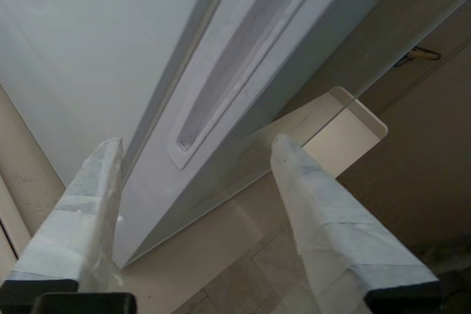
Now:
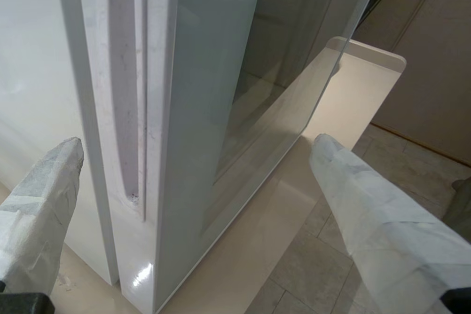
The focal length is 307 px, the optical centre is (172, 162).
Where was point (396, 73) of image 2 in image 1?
[376, 138]
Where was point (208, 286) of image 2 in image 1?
[174, 256]
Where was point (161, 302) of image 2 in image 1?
[135, 253]
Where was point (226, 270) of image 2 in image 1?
[193, 248]
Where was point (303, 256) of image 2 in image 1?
[233, 272]
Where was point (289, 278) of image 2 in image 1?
[214, 287]
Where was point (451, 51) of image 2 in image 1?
[416, 140]
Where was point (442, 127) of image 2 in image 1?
[385, 201]
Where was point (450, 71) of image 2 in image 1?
[409, 156]
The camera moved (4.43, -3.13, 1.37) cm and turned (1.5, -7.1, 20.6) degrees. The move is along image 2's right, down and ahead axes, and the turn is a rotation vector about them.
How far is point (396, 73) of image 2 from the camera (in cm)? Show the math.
Match in image 1: (376, 138)
Lens distortion: small
Without the rotation = (376, 138) rotated by (-1.5, 7.1, -20.6) degrees = (411, 60)
Shift in x = 411 - 396 = 15 px
Pixels from centre = 411 - 172 = 239 px
Depth = (focal length * move right - pixels from centre * move ahead) / shift = (307 * 4.43 - 239 * 1.37) / 15 = (1360.01 - 327.43) / 15 = 1032.58 / 15 = 68.8 cm
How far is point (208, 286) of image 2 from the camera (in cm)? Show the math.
Match in image 1: (174, 256)
Lens distortion: small
Without the rotation = (174, 256) rotated by (-1.5, 7.1, -20.6) degrees = (247, 252)
Shift in x = 247 - 208 = 39 px
Pixels from centre = 247 - 172 = 75 px
Depth = (focal length * move right - pixels from centre * move ahead) / shift = (307 * 4.43 - 75 * 1.37) / 39 = (1360.01 - 102.75) / 39 = 1257.26 / 39 = 32.2 cm
